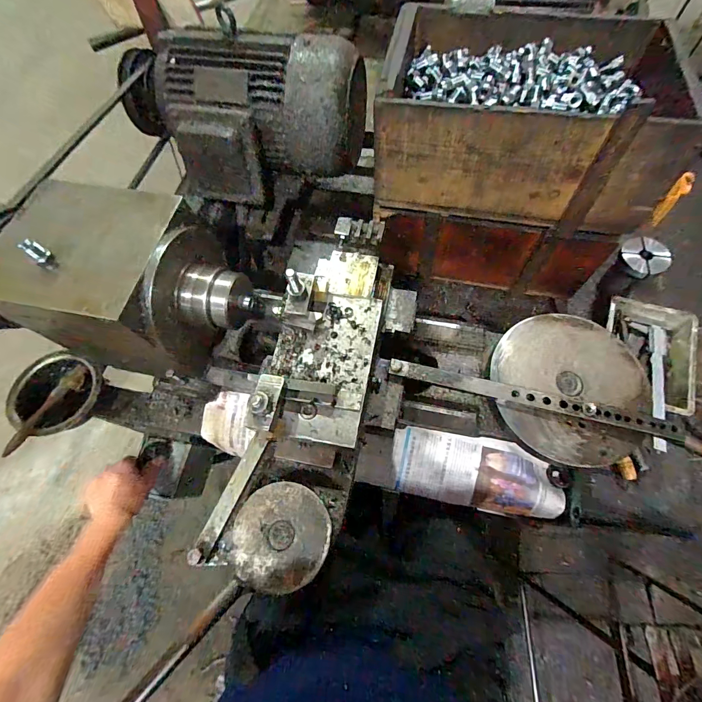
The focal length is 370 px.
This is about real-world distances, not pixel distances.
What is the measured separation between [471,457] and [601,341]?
229 mm

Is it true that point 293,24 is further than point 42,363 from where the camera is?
Yes

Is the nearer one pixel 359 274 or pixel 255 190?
pixel 359 274

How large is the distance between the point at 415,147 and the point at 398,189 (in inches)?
2.47

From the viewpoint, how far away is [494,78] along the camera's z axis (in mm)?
434

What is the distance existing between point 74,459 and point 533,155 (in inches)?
64.81

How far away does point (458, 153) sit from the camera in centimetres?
43.8

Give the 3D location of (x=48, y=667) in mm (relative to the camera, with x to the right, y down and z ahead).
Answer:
(-259, 272, 340)

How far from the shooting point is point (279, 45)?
51.8 cm

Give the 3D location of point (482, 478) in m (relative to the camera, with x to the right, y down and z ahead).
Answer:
(0.186, 0.179, 0.524)

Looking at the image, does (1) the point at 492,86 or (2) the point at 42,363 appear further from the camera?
(2) the point at 42,363

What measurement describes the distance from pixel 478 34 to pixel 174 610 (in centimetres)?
96.8

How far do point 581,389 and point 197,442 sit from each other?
60.3cm

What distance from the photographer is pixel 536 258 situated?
1.792ft

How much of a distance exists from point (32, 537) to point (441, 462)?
152.9 centimetres

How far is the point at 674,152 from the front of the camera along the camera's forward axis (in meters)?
0.385

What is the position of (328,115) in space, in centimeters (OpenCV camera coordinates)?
(-3.1, -34.0, 52.8)

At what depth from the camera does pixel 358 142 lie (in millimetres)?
607

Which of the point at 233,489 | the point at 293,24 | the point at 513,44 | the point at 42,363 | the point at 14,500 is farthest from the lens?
the point at 14,500

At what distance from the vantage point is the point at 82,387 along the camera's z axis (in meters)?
0.619

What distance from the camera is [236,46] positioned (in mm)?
516

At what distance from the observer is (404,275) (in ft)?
2.123

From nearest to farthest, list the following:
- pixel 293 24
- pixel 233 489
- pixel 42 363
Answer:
pixel 233 489 < pixel 42 363 < pixel 293 24
